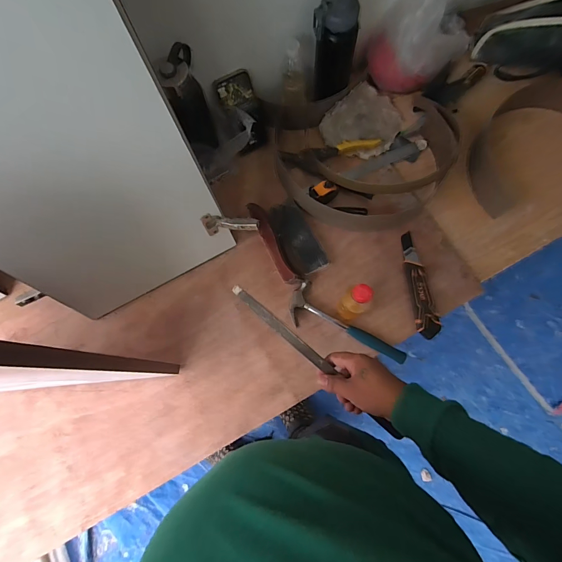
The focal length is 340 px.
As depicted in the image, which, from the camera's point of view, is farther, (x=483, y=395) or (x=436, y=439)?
(x=483, y=395)

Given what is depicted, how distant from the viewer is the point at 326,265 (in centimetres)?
72.6

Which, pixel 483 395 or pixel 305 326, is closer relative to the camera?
pixel 305 326

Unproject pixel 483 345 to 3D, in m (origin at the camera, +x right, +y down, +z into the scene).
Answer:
(0.746, 0.237, 1.252)

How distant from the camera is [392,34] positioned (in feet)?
2.401

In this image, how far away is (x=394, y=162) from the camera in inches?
31.18

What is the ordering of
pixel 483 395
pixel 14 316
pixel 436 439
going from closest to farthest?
pixel 436 439, pixel 14 316, pixel 483 395

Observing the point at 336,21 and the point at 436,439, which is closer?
the point at 436,439

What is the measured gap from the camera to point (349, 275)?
723mm

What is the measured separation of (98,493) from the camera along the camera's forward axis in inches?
25.96

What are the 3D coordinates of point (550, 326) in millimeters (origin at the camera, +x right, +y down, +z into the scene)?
(996, 168, 1256)

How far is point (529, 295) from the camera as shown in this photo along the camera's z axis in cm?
128.6

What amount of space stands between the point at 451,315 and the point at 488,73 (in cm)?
80.1

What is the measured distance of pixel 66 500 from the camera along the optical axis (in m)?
0.654

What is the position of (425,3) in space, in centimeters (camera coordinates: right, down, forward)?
(28.1, -53.7, 65.7)

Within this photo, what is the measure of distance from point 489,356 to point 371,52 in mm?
1080

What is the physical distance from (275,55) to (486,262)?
2.034ft

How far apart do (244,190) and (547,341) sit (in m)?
1.239

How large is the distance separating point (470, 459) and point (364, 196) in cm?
55.1

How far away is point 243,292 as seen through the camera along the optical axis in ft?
1.699

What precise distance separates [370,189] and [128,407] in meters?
0.672

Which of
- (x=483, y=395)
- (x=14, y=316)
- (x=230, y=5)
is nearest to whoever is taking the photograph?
(x=230, y=5)

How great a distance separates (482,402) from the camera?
125.0 centimetres
